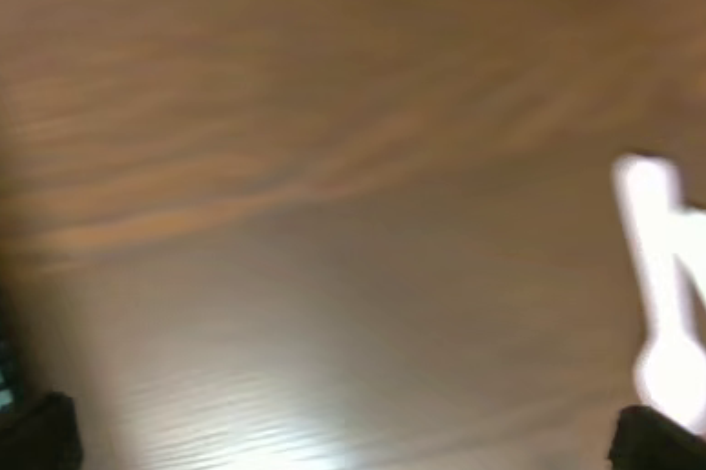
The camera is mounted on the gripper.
distance, fingertips to the white utensil handle at [646, 184] (cm) = 31
